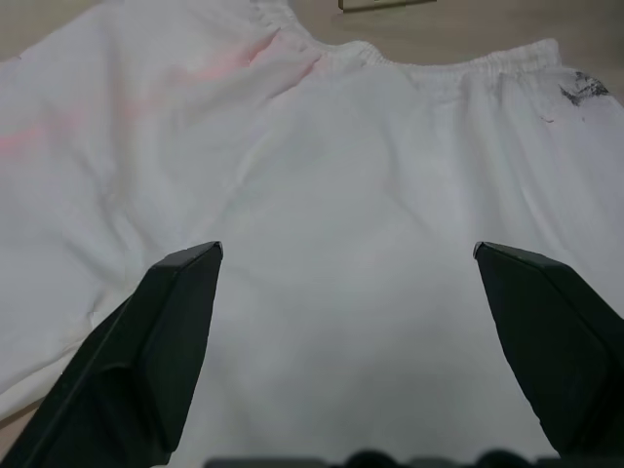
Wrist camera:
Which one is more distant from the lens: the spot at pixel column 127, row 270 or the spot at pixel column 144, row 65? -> The spot at pixel column 144, row 65
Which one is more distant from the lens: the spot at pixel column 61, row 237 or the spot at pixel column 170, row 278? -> The spot at pixel column 61, row 237
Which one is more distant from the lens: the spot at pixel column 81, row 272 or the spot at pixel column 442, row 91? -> The spot at pixel column 442, row 91
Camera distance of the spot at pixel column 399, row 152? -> 21.9cm
